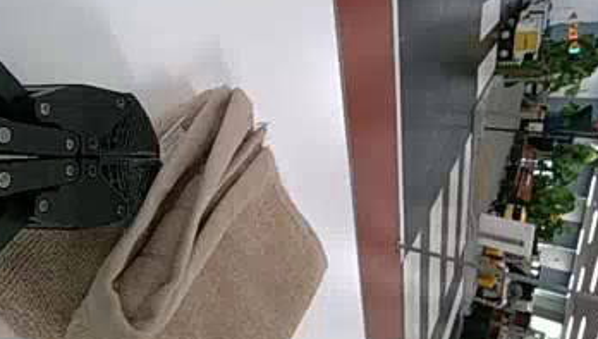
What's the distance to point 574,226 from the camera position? 11.51 m.
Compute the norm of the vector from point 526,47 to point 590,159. 5.97 m.
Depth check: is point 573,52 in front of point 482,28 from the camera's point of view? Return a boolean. False
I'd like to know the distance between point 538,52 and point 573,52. 0.58 m.
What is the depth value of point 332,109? 0.43 m.
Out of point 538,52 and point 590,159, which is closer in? Point 538,52.
